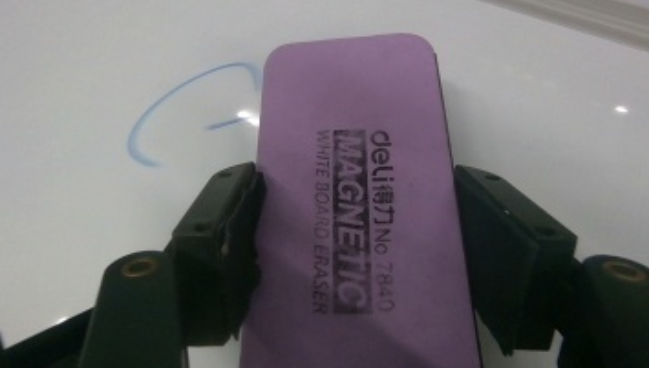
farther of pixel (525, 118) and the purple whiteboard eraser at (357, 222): Pixel (525, 118)
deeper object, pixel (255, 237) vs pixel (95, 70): Pixel (95, 70)
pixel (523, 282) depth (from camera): 2.6 in
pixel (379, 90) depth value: 3.7 in
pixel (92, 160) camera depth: 5.7 in
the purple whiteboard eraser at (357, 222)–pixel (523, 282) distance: 1.3 in
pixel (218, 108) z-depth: 5.8 in
